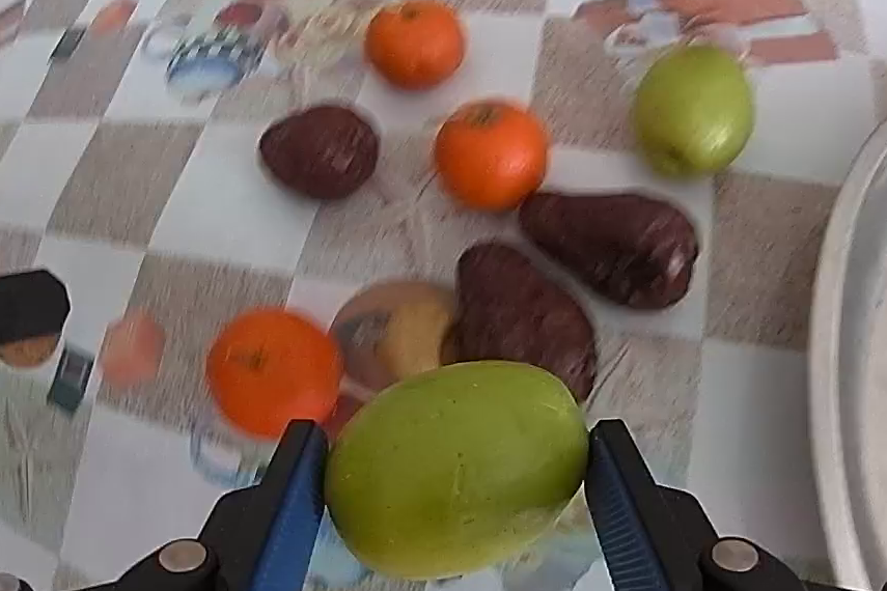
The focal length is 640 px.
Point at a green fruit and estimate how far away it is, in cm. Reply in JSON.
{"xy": [455, 465], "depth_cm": 9.7}
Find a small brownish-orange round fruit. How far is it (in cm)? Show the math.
Pixel: (415, 38)
Edge pixels: (365, 44), (465, 44)
Apparent span = 465 - 365 = 100 px
Physical span: about 3.4 cm
Distance from the camera = focal length * physical span / apparent span = 640 * 3.4 / 100 = 21.8 cm
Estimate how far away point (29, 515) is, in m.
0.19
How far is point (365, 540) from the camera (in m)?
0.10
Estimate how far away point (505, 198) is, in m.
0.18
